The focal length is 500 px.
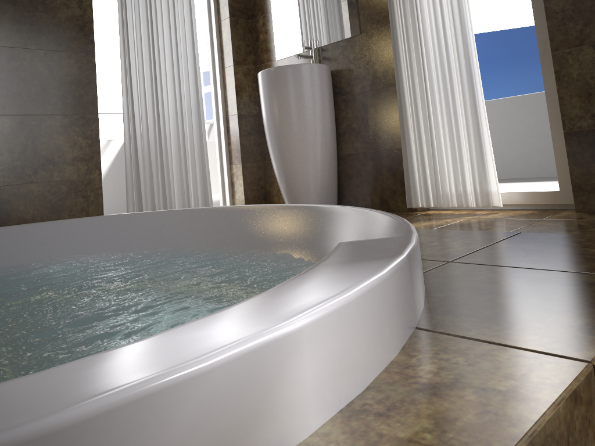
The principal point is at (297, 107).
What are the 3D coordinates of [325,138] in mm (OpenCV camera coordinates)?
(166, 182, 2957)

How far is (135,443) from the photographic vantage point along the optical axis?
298 mm

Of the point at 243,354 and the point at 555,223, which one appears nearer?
the point at 243,354

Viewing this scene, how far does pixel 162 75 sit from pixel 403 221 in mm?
2534

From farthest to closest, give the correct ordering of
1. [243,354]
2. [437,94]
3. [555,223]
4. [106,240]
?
[437,94] > [555,223] > [106,240] > [243,354]

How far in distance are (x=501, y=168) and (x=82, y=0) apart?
4.10 meters

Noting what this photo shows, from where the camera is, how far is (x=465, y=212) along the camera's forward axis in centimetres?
253

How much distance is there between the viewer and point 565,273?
30.9 inches

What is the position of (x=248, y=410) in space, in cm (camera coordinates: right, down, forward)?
(-3, 21, 35)

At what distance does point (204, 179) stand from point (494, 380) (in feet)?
9.51

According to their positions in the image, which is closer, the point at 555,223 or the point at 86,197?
the point at 555,223

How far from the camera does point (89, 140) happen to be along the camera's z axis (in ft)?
9.30

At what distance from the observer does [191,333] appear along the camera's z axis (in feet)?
1.32

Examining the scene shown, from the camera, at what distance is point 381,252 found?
66cm

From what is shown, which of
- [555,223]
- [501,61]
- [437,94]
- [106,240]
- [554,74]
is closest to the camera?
[106,240]

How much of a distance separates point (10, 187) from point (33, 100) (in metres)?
0.46

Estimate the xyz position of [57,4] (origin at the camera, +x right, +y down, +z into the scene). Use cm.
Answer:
(-135, -58, 282)

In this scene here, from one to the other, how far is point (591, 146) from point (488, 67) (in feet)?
49.4

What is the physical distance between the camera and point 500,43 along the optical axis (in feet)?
53.3

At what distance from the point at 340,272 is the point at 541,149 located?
4.76m

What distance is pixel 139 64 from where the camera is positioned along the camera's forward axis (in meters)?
3.06

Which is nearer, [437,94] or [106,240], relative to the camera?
[106,240]

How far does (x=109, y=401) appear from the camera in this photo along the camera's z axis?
0.96 ft
